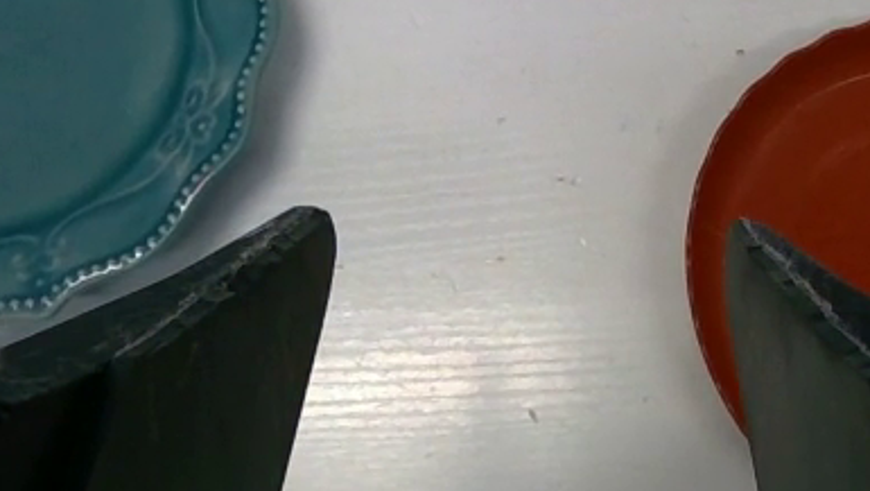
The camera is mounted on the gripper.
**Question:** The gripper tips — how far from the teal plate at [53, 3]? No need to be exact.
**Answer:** 25 cm

